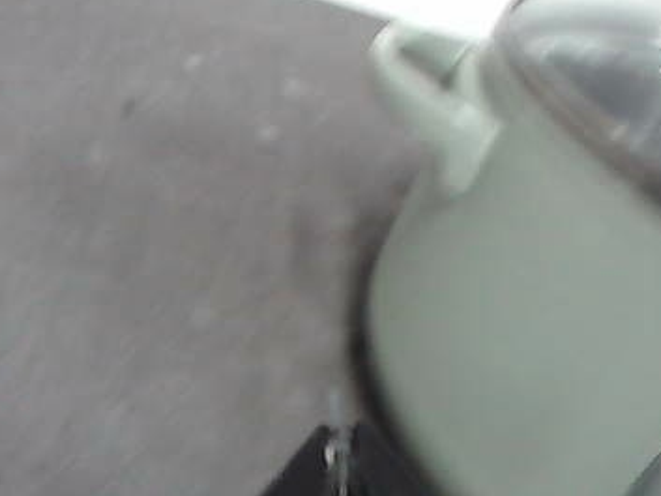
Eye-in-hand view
[INFO] pixel (90, 255) depth estimate: 0.35 m.
[INFO] which nearer pixel (527, 306) or pixel (195, 161): Pixel (527, 306).
[INFO] closer to viewer pixel (126, 118) vs pixel (558, 291): Pixel (558, 291).
[INFO] depth at pixel (543, 184): 0.23 m.
[INFO] pixel (463, 341) z distance from camera: 0.25 m.
